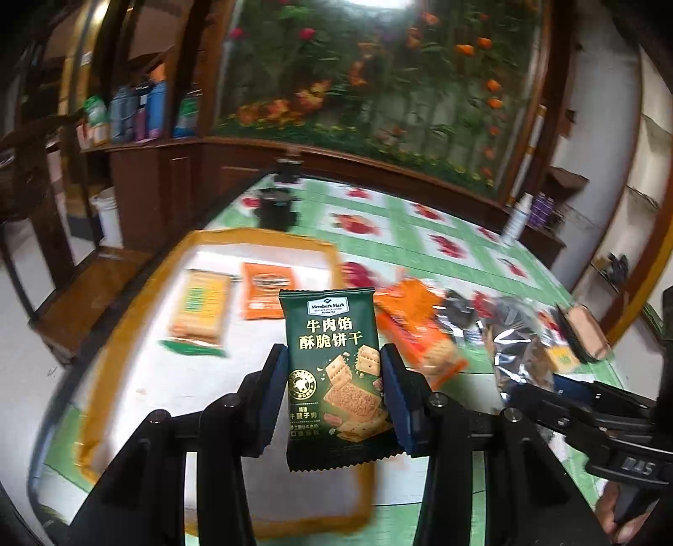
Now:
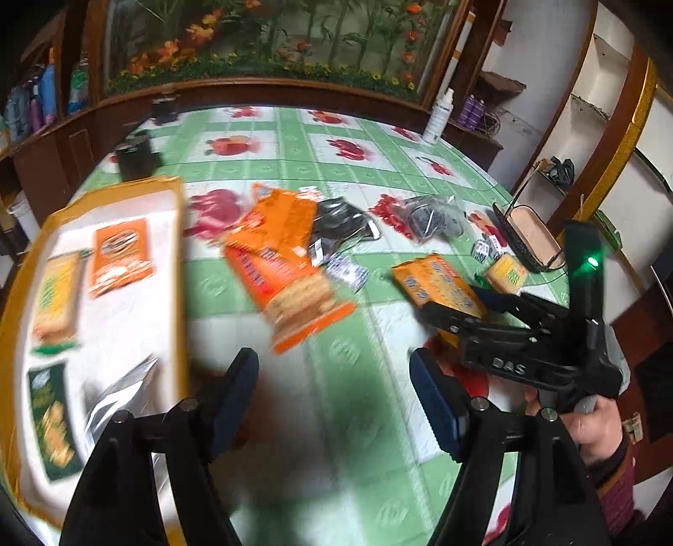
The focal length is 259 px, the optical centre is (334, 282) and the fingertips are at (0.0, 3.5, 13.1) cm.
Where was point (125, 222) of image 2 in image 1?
[273, 265]
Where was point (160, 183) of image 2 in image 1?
[314, 244]
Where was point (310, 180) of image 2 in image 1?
[421, 270]
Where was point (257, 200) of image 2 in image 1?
[401, 283]
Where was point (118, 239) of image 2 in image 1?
[269, 278]
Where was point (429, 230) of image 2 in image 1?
[509, 322]
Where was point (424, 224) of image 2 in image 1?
[505, 317]
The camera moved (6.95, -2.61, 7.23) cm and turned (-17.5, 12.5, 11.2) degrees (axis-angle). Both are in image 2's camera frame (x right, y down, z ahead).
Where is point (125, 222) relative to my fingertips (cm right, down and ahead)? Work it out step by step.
Match in image 1: (273, 265)
Lens distortion: too large to triangulate
Depth ≈ 20.1 cm
Right of the camera ≈ -22.0 cm
Down from the camera ≈ -6.4 cm
From the fingertips = (right, down, depth) - fingertips = (-22.0, -6.4, 20.1) - (0.0, 3.5, 13.1) = (-22.0, -9.9, 7.0) cm
Is that point where the fingertips would close? no
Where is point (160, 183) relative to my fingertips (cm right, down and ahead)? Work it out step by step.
Match in image 1: (314, 244)
Lens distortion: too large to triangulate
Depth ≈ 20.3 cm
Right of the camera ≈ -17.6 cm
Down from the camera ≈ -10.0 cm
From the fingertips = (right, down, depth) - fingertips = (-17.6, -10.0, 20.3) - (0.0, 3.5, 13.1) = (-17.6, -13.5, 7.2) cm
Is that point where the fingertips would close? no
